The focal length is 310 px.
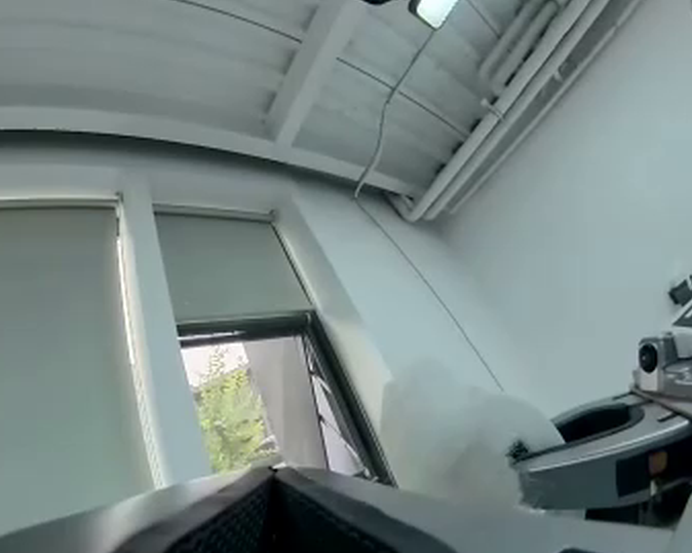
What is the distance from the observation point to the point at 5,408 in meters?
0.463

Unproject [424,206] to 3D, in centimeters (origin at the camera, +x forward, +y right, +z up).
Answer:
(241.2, 59.6, 53.0)

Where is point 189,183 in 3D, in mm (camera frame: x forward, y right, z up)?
(1315, -707, 454)

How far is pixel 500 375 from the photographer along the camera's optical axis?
1730 millimetres

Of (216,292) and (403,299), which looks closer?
(216,292)

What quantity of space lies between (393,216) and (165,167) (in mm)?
1564

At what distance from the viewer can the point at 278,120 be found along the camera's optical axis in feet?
5.013

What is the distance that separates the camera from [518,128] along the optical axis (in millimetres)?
2200

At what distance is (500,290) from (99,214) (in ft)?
8.516

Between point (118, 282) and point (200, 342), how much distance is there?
1.290 ft

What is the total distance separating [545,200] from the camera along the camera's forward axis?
219.9 centimetres

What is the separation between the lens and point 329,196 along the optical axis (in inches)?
75.49

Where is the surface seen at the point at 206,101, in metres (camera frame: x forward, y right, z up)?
(1.350, -0.641, 0.889)

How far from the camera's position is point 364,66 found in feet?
5.413

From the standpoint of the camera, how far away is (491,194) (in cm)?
246.5

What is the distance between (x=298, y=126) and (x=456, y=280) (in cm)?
144.2

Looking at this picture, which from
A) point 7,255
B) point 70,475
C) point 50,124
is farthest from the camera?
point 50,124

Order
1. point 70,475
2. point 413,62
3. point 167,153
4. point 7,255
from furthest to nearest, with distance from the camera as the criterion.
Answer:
point 413,62
point 167,153
point 7,255
point 70,475

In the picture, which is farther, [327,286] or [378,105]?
[378,105]

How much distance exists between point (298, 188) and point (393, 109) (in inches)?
33.49

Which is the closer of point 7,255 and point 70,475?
point 70,475

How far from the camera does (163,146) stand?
4.331 feet

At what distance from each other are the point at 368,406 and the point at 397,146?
70.91 inches
